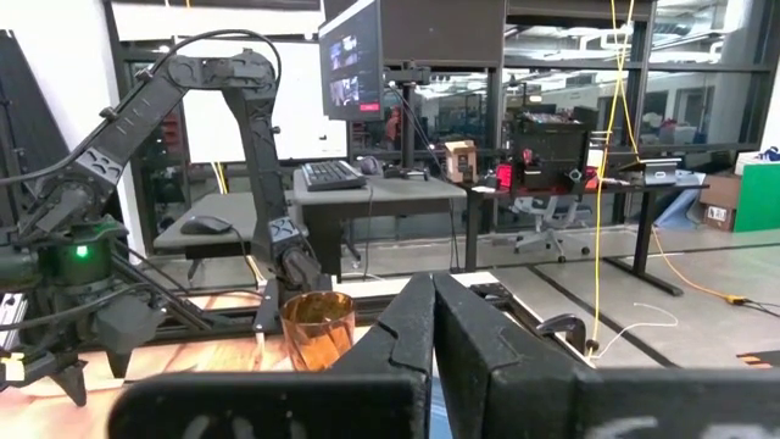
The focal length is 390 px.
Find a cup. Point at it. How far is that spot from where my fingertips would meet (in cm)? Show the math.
Where the fingertips would meet: pixel (436, 285), depth ≈ 10.9 cm
Cup: pixel (318, 312), depth ≈ 49.5 cm
Ahead = object depth − fingertip depth = 49.5 − 10.9 = 38.6 cm
Right of the fingertips ≈ -11.1 cm
Down from the fingertips ≈ 10.0 cm
Distance = √(ahead² + right² + down²) = √(38.6² + (-11.1)² + 10.0²) = 41.4 cm
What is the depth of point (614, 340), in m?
2.085
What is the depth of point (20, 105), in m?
2.361
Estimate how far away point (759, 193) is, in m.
3.821
